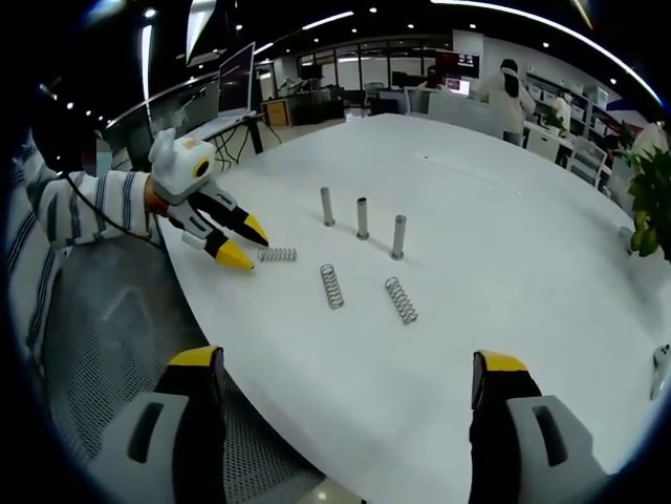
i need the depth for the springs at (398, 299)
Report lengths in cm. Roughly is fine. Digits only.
22
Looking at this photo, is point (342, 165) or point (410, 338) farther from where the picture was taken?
point (342, 165)
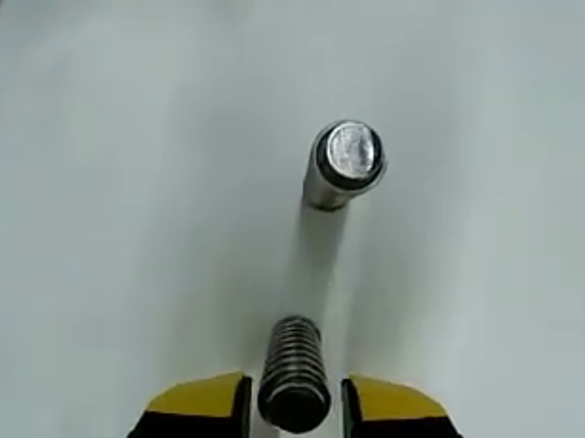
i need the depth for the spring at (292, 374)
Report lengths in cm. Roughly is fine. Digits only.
9
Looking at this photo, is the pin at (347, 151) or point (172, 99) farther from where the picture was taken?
point (172, 99)
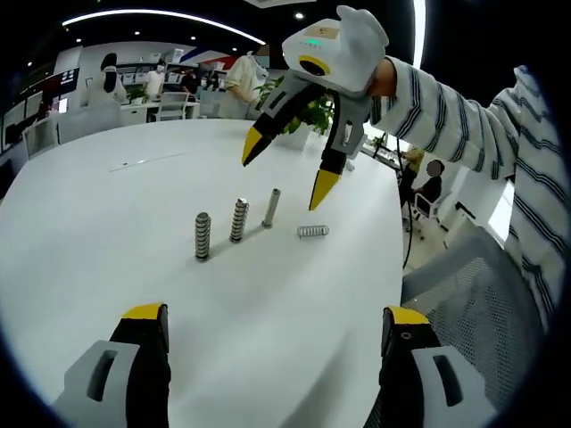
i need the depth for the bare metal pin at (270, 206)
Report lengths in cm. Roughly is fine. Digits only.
26
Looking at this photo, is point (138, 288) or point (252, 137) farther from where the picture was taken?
point (252, 137)
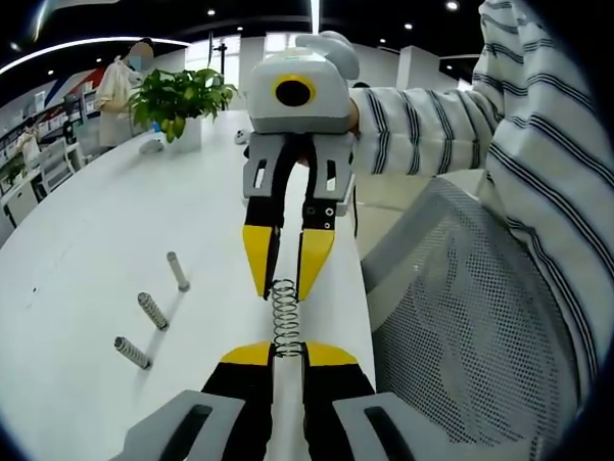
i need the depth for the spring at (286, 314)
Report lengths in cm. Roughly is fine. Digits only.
13
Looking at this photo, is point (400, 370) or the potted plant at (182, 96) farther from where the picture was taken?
potted plant at (182, 96)
